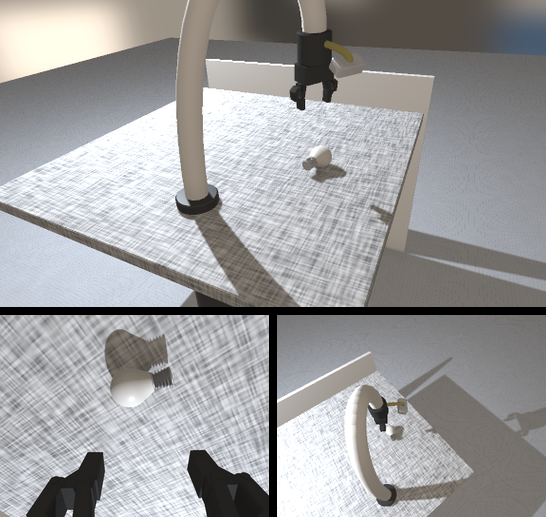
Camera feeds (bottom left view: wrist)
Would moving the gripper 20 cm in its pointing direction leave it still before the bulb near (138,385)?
No
